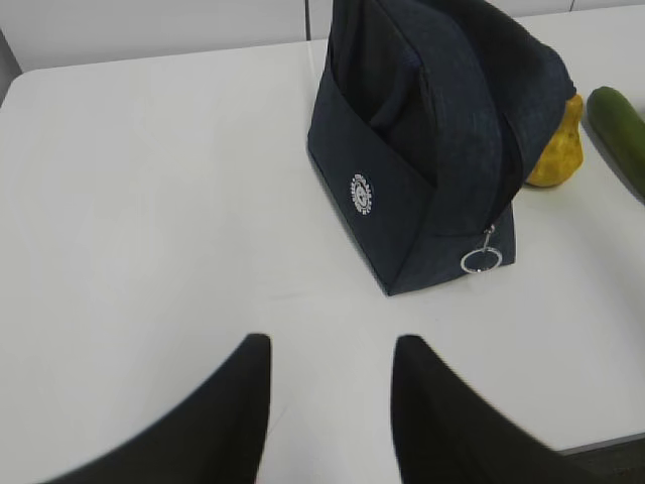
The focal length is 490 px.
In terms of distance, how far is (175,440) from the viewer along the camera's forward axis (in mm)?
72

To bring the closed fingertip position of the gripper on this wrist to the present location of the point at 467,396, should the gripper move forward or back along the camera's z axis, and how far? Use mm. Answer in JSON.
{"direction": "back", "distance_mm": 32}

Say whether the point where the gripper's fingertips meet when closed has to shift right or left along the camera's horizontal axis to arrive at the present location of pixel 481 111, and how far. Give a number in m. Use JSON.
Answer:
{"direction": "right", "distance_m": 0.085}

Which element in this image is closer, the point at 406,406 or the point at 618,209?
the point at 406,406

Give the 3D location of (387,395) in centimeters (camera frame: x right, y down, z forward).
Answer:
(4.1, 10.7, 31.4)

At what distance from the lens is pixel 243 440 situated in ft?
0.283

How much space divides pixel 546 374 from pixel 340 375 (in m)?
0.133

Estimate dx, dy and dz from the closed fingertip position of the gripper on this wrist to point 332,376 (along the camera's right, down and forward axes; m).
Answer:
(0.004, 0.063, 0.203)

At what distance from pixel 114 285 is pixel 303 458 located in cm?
19.3

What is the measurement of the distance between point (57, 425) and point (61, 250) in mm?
149

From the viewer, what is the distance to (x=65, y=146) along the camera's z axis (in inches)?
19.54

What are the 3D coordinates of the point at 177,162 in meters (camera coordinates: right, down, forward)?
(-0.138, -0.060, 0.475)

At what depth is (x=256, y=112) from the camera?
532mm

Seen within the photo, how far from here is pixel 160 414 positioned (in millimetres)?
309

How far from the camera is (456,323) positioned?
0.349m

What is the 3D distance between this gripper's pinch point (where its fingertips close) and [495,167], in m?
0.198

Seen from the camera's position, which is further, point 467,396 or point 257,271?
point 257,271

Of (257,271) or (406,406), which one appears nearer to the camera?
(406,406)

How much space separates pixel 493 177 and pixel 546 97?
0.053 m

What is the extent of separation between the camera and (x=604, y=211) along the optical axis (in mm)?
421

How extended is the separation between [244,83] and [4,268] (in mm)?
311

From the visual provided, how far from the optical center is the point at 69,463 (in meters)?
0.290

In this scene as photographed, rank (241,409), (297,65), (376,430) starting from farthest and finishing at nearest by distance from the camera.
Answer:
1. (297,65)
2. (376,430)
3. (241,409)

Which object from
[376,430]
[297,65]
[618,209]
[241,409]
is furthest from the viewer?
[297,65]

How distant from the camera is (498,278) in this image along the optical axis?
0.375 m

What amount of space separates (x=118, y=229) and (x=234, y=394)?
0.367 metres

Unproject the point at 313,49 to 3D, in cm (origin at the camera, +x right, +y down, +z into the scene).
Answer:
(-1.1, -22.0, 62.3)
